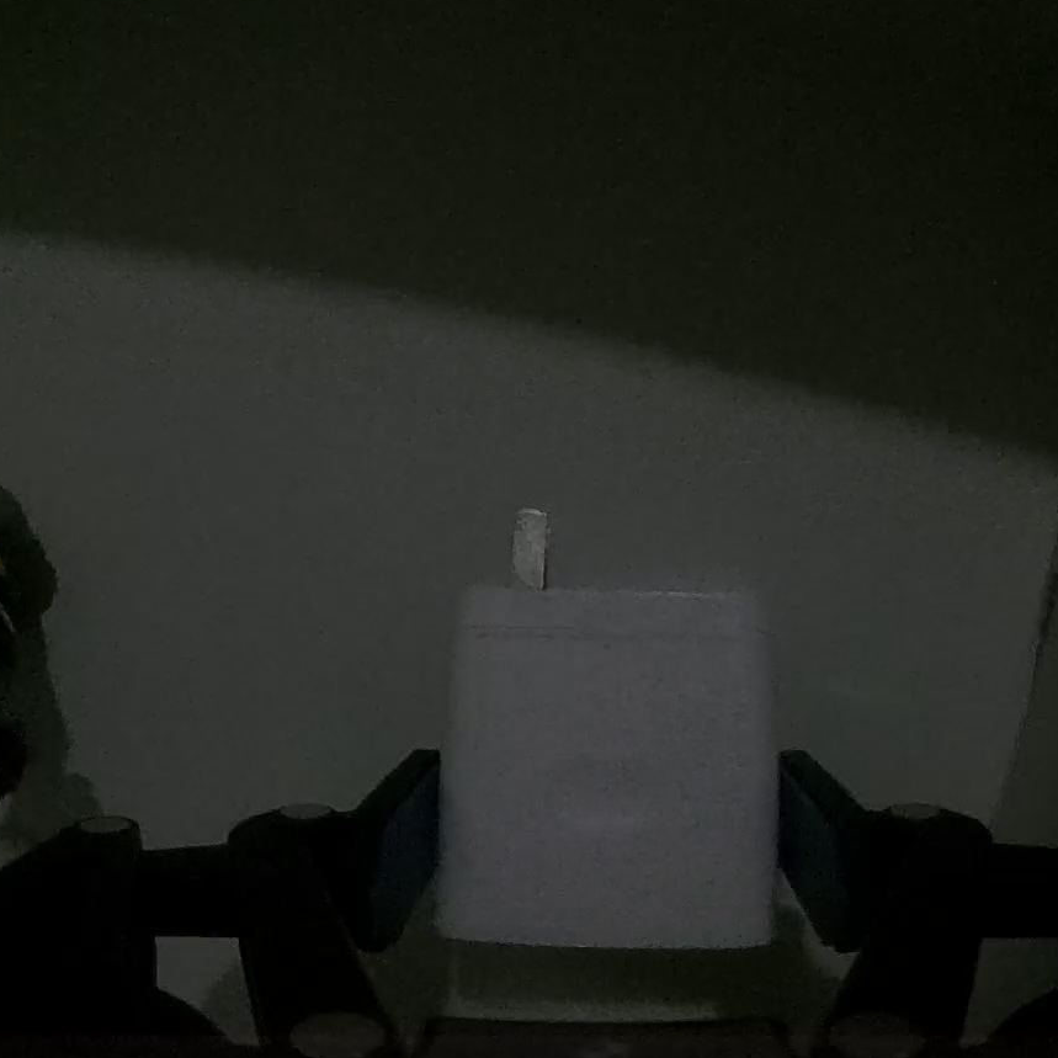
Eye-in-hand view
Edge to edge, the white box seen at <610, 756> spans five centimetres.
